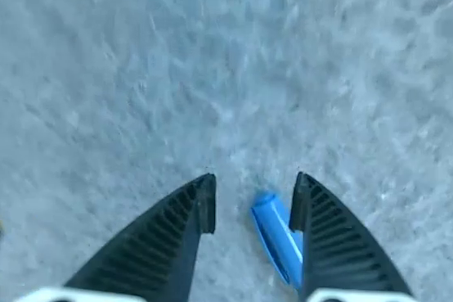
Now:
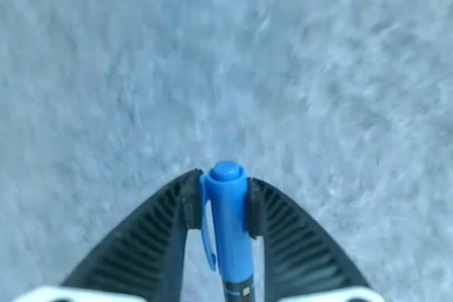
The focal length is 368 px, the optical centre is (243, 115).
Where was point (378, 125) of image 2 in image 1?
[437, 117]
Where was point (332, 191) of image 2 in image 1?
[383, 195]
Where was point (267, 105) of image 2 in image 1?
[303, 99]
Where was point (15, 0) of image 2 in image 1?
out of view
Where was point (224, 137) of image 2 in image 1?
[254, 140]
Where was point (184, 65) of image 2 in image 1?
[203, 59]
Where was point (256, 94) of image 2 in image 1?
[289, 88]
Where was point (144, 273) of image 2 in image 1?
on the gripper
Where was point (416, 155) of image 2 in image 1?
out of view
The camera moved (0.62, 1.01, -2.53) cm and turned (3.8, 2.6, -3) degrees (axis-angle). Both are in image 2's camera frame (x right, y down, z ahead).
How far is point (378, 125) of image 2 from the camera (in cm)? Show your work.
Match in image 1: (437, 117)
Lens distortion: small
With the camera's turn undone = (437, 117) rotated by (-3.8, -2.6, 3) degrees = (416, 151)
Parallax in x = 416 - 378 = 38 px
Pixels from centre = 416 - 243 = 173 px
Depth = (focal length × move right - pixels from centre × move ahead) / parallax = (368 × 0.62 - 173 × (-2.53)) / 38 = (228.16 - (-437.69)) / 38 = 665.85 / 38 = 17.5 cm
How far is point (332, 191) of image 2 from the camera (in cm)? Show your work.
Match in image 1: (383, 195)
Lens distortion: small
With the camera's turn undone = (383, 195) rotated by (-3.8, -2.6, 3) degrees = (361, 226)
Parallax in y = 226 - 191 = 35 px
Pixels from centre = 226 - 115 = 111 px
Depth = (focal length × move down - pixels from centre × move ahead) / parallax = (368 × 1.01 - 111 × (-2.53)) / 35 = (371.68 - (-280.83)) / 35 = 652.51 / 35 = 18.6 cm
